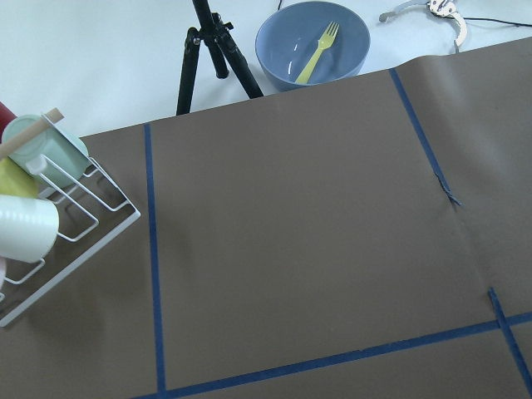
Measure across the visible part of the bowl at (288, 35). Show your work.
Real size ≈ 19.7 cm
Edge pixels: (256, 54), (368, 31)
Size in the image = √((368 − 256)² + (54 − 31)²) = 114 px
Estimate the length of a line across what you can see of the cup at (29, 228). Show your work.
Real size ≈ 7.3 cm
Edge pixels: (29, 198), (29, 262)
Size in the image = 262 − 198 = 64 px
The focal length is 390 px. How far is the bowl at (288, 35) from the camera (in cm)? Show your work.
Distance = focal length × real size / size in the image = 390 × 19.7 / 114 = 67.4 cm
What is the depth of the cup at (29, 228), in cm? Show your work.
Distance = focal length × real size / size in the image = 390 × 7.3 / 64 = 44.5 cm
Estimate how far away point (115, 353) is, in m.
0.470
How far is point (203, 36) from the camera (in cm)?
57.2
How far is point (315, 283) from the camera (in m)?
0.483
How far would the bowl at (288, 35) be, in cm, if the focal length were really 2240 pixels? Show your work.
Distance = focal length × real size / size in the image = 2240 × 19.7 / 114 = 387.1 cm
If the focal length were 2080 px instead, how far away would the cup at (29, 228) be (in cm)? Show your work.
Distance = focal length × real size / size in the image = 2080 × 7.3 / 64 = 237.2 cm
